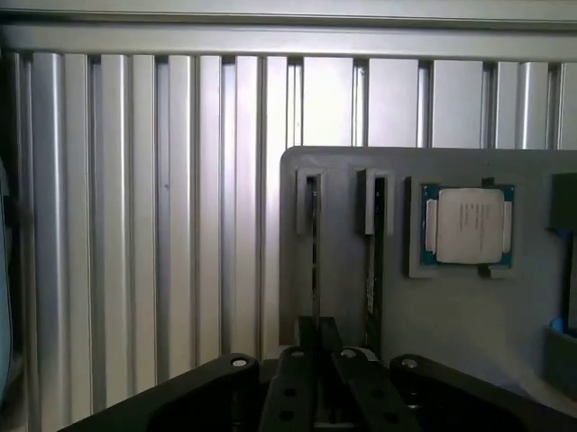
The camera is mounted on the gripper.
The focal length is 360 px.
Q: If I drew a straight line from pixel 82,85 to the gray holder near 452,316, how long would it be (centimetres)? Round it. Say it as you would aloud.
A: twenty-six centimetres
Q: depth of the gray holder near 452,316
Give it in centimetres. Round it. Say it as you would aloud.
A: twenty-one centimetres
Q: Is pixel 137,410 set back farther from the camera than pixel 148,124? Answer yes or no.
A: no
